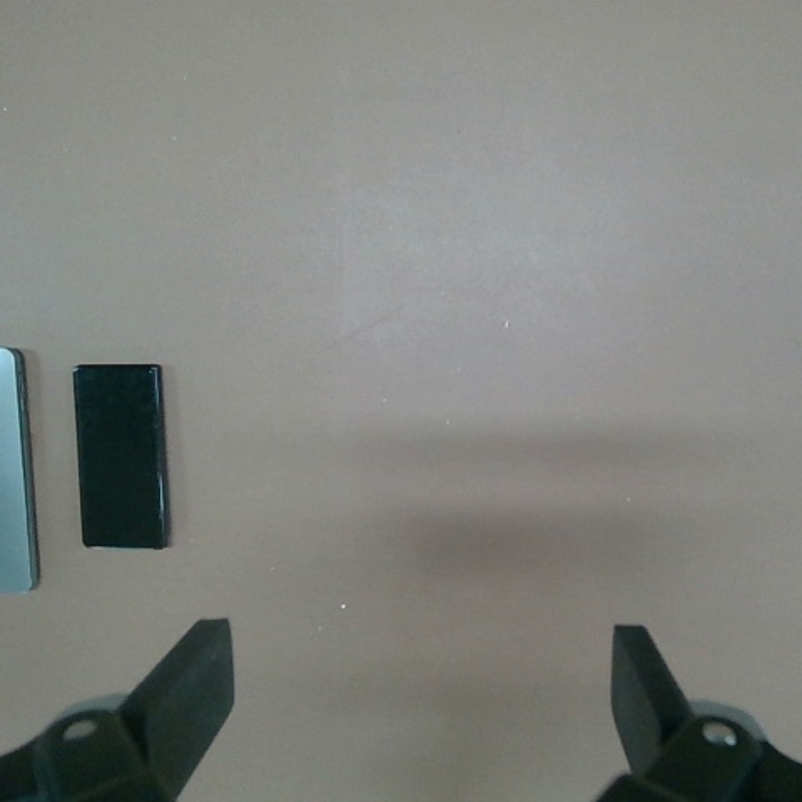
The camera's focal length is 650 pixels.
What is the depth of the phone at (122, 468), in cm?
55.4
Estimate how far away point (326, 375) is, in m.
0.536
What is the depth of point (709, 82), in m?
0.503
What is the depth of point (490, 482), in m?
0.541
